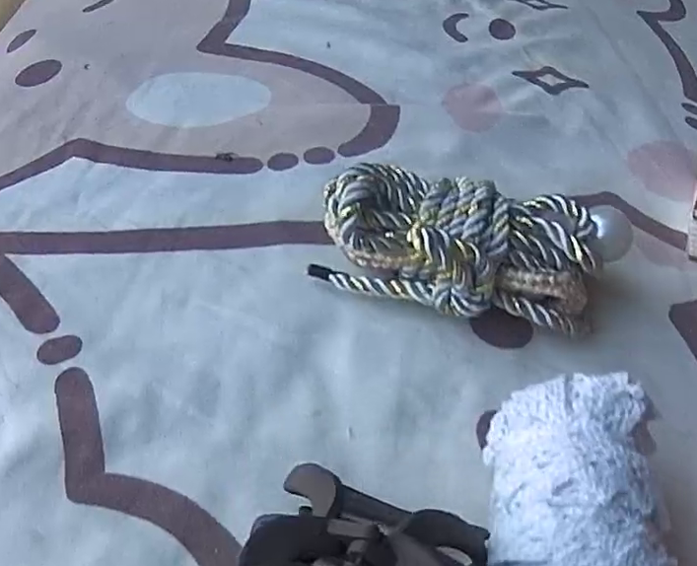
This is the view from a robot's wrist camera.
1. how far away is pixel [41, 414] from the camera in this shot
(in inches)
8
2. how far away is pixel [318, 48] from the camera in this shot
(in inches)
14
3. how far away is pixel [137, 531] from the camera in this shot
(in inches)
7
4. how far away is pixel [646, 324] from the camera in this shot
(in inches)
10
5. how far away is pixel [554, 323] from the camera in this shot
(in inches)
9
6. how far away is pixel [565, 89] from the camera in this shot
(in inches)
13
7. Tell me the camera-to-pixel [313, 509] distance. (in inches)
6
